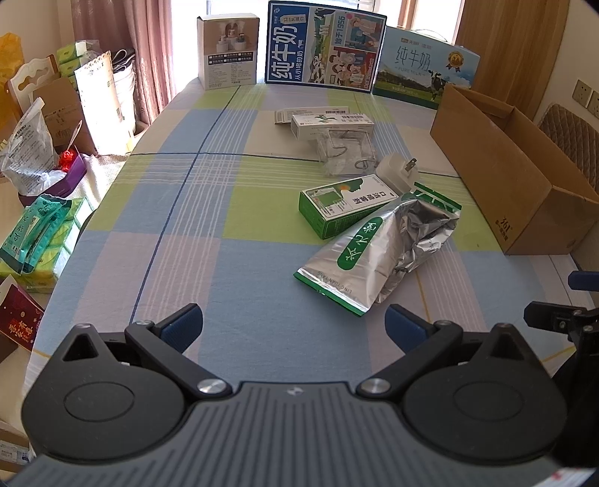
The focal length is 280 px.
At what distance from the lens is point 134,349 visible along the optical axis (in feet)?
0.27

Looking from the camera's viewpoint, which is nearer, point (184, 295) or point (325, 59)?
point (184, 295)

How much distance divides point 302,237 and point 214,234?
0.10 m

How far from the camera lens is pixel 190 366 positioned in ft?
0.23

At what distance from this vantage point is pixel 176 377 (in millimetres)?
66

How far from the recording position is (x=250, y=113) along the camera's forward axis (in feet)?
1.60

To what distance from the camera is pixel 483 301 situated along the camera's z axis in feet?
0.90

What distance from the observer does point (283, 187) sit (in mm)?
360

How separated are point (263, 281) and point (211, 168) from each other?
20.1 centimetres

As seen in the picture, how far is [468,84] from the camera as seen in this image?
0.56m

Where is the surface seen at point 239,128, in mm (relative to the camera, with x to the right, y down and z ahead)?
(-102, -213, 450)

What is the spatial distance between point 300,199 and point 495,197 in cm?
28.9

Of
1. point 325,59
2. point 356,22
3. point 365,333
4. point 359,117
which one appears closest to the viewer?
point 365,333

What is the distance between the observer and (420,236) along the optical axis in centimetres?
28.0

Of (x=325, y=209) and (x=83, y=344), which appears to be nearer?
(x=83, y=344)

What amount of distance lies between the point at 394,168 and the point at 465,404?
352mm

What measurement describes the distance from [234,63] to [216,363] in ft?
2.06

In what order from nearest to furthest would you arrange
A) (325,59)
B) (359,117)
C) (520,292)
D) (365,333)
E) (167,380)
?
(167,380), (365,333), (520,292), (359,117), (325,59)

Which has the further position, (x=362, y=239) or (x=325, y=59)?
(x=325, y=59)

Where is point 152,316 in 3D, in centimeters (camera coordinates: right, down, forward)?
(-13.6, 6.0, 23.4)

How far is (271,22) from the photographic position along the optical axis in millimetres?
485

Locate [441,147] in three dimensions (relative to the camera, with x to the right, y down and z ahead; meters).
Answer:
(0.274, -0.199, 0.469)

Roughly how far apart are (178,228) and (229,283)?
9.9 centimetres
